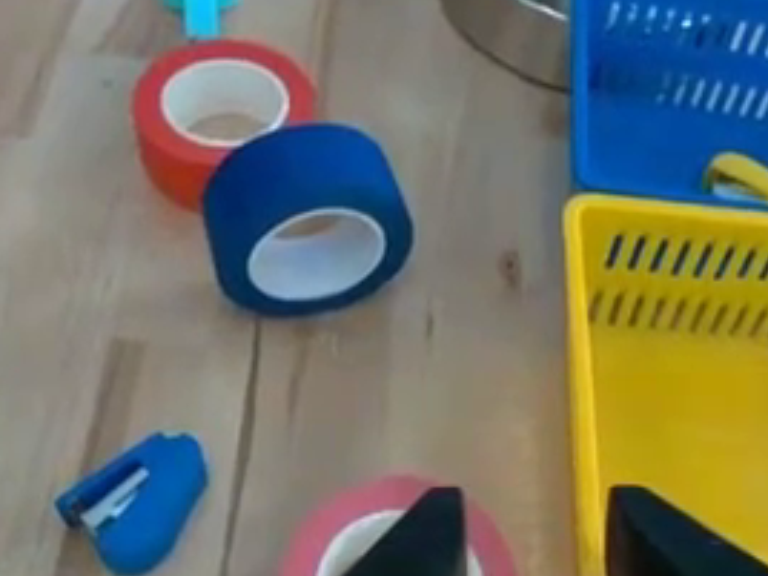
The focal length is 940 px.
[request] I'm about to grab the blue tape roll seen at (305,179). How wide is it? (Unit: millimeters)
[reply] Just about 56 millimeters.
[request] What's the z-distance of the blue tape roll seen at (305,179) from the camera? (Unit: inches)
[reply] 10.3 inches.
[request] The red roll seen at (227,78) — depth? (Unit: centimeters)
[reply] Roughly 32.9 centimeters from the viewpoint.
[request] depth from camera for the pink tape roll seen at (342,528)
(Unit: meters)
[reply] 0.245 meters or so.
